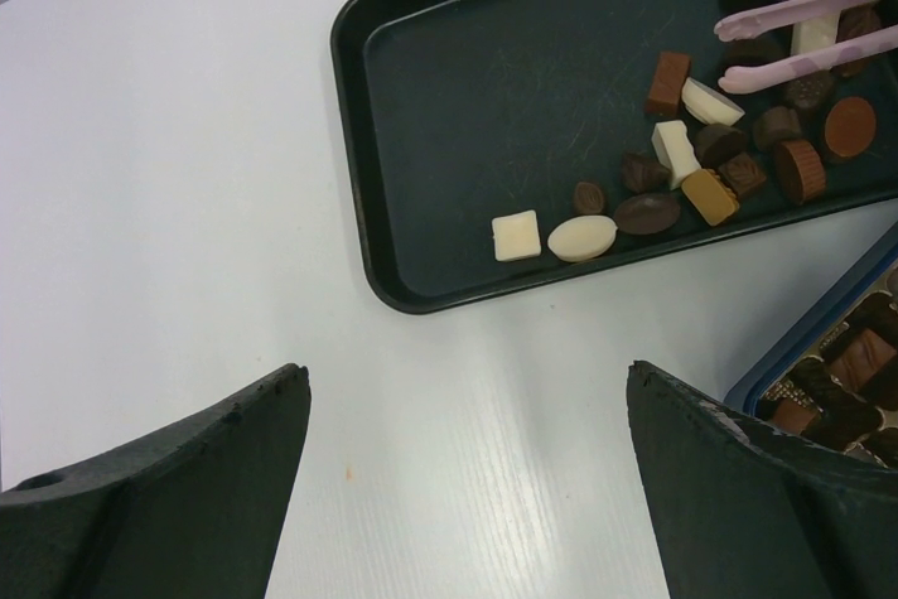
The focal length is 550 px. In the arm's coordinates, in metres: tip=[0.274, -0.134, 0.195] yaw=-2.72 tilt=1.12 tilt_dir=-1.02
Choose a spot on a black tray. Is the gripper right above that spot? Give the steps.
Black tray: pixel (493, 87)
Spot straight below the gripper: (548, 401)
Error right in the picture ≈ -0.028 m
Error up in the picture ≈ 0.211 m
Picture right, in the arm's axes = (cos(yaw), sin(yaw)) = (cos(-2.72), sin(-2.72)) = (-0.912, -0.409)
Picture up, in the arm's axes = (-sin(yaw), cos(yaw)) = (0.409, -0.912)
Move = error right × picture right + error up × picture up = -0.028 × (-0.912, -0.409) + 0.211 × (0.409, -0.912) = (0.112, -0.181) m
New position = tip + move = (0.274, -0.134) + (0.112, -0.181) = (0.386, -0.315) m
Distance to move = √(0.112² + (-0.181)²) = 0.213 m
Lined up (within 0.02 m)? 0.213 ≥ 0.02, so no
